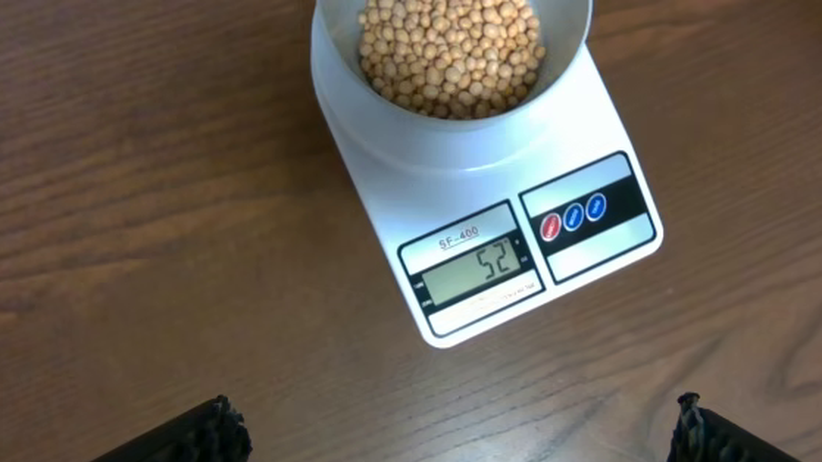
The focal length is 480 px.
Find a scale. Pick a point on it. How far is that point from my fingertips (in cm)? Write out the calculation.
Where the fingertips would meet: at (458, 435), depth ≈ 9.5 cm
Scale: at (533, 242), depth ≈ 26.6 cm
Forward = object depth - fingertip depth = 26.6 - 9.5 = 17.1 cm
Right of the fingertips ≈ 4.0 cm
Down from the fingertips ≈ -4.7 cm
Distance = √(forward² + right² + down²) = √(17.1² + 4.0² + (-4.7)²) = 18.2 cm
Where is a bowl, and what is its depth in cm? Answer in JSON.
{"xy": [458, 109], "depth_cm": 23.0}
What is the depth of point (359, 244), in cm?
27.6
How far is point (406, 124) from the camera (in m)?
0.217
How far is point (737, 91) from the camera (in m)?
0.303
